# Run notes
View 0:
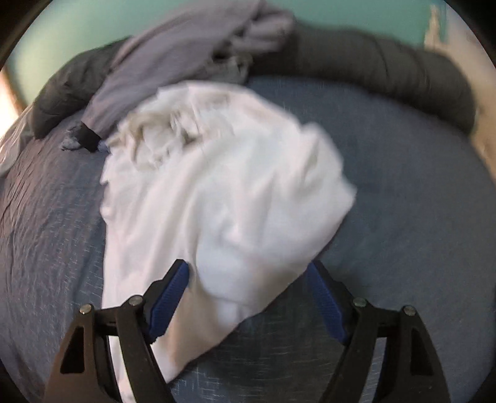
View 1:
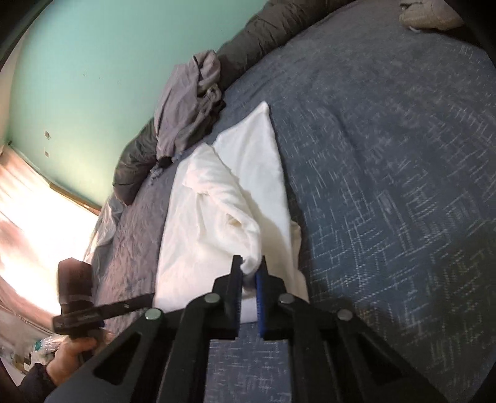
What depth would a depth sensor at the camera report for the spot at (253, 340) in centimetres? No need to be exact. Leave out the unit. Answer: 12
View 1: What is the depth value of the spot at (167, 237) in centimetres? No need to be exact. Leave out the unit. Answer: 31
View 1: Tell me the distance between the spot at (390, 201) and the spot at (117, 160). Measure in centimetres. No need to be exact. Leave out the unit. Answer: 173
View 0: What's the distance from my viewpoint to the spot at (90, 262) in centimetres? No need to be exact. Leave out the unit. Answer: 15
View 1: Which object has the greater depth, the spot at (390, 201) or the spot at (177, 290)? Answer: spot at (177, 290)
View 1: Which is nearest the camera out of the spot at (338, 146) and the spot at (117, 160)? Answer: spot at (338, 146)
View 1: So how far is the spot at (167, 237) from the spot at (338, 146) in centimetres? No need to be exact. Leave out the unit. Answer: 30
